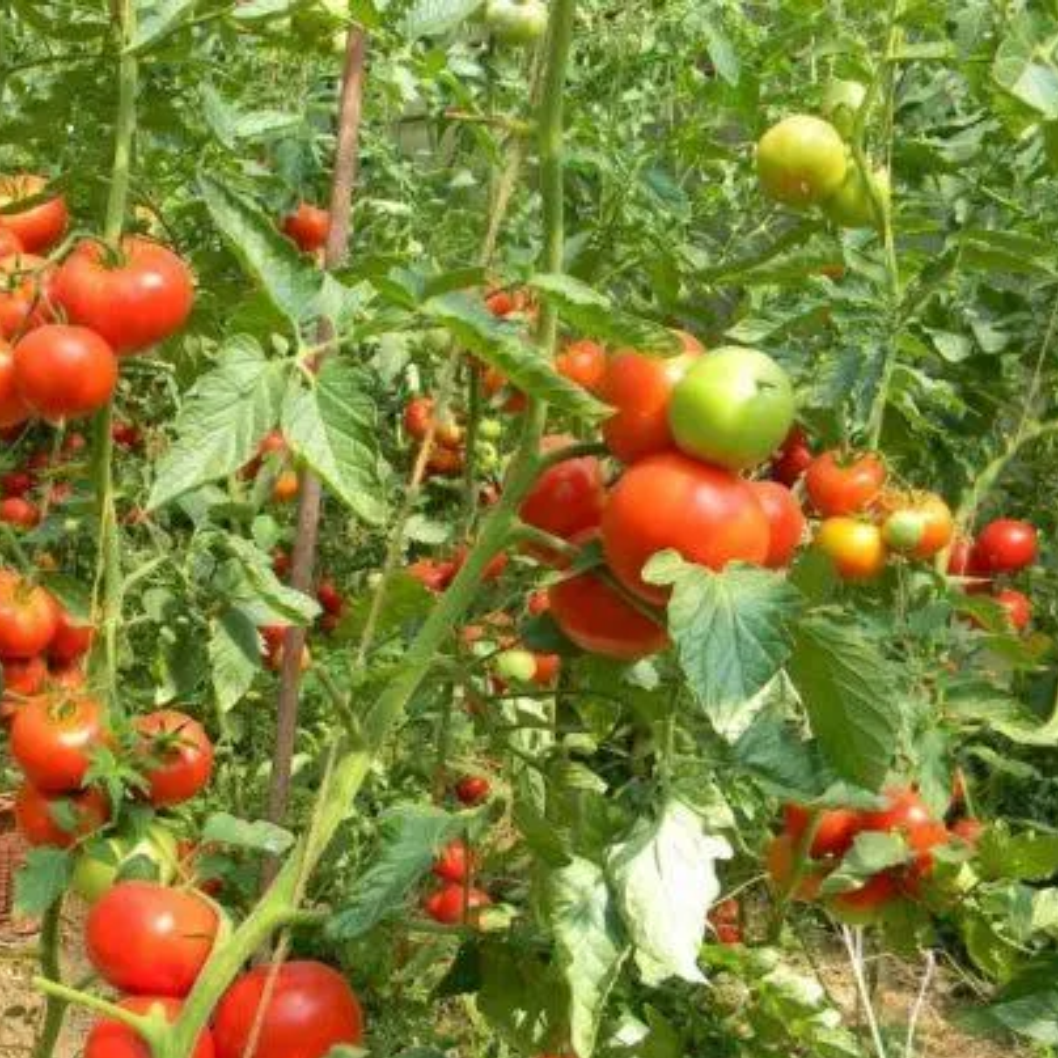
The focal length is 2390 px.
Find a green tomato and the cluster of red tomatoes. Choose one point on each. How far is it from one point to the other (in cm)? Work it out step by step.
Green tomato: at (731, 407), depth: about 130.7 cm
Cluster of red tomatoes: at (839, 841), depth: about 197.0 cm
Offset in the image plane: about 37.0 cm
Depth offset = 197.0 - 130.7 = 66.3 cm
Straight-line distance = sqrt(offset in the image plane^2 + depth offset^2) = sqrt(37.0^2 + 66.3^2) = 75.9 cm
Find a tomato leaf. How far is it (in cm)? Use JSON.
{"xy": [585, 946], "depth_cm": 139.4}
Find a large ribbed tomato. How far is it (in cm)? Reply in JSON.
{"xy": [679, 519], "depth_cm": 131.1}
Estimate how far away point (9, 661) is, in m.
1.93
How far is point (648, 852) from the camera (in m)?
1.39
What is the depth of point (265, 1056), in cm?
148.5
